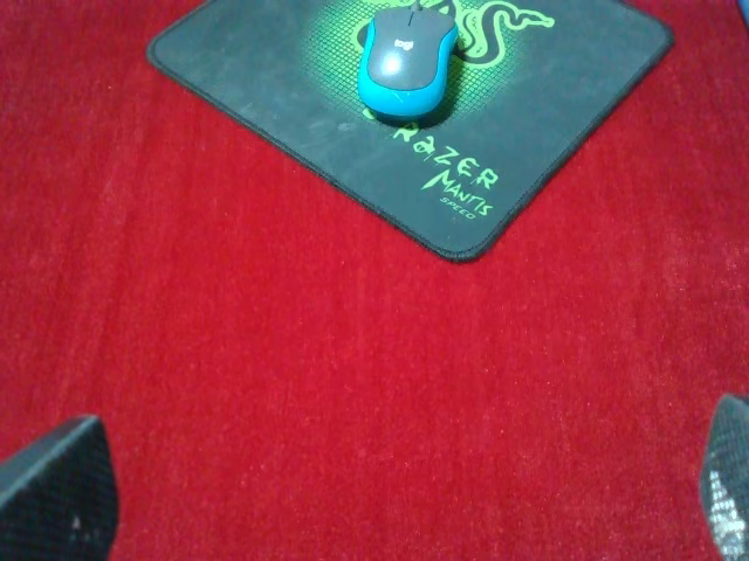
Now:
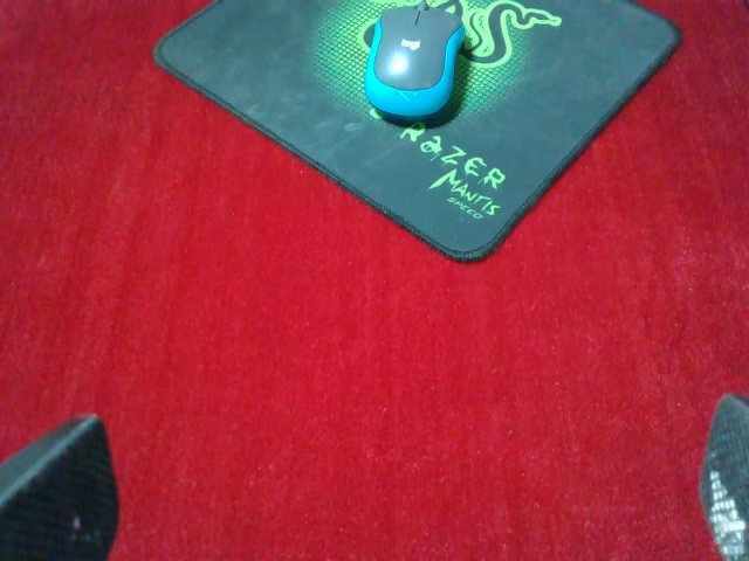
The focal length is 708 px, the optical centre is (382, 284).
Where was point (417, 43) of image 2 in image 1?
[410, 44]
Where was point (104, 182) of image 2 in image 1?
[97, 182]
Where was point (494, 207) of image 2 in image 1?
[487, 207]
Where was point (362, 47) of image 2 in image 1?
[355, 47]
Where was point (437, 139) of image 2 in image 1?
[430, 139]
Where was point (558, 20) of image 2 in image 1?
[551, 21]
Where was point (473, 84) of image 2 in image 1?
[466, 85]
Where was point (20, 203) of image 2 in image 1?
[12, 202]
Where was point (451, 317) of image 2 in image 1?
[443, 317]
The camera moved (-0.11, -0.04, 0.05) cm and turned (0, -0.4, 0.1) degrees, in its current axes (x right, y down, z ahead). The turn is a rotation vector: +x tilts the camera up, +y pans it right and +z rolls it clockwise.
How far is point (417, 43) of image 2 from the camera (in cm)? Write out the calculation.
Match in image 1: (410, 44)
Lens distortion: small
Corrected for the turn = (410, 44) rotated by (0, 0.4, -0.1) degrees = (415, 44)
Parallax in x = 415 − 417 = -2 px, too small to triangulate
Estimated depth ≈ 42.8 cm
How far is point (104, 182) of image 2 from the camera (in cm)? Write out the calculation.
Match in image 1: (97, 182)
Lens distortion: small
Corrected for the turn = (97, 182) rotated by (0, 0.4, -0.1) degrees = (103, 183)
Parallax in x = 103 − 104 = -1 px, too small to triangulate
Estimated depth ≈ 42.9 cm
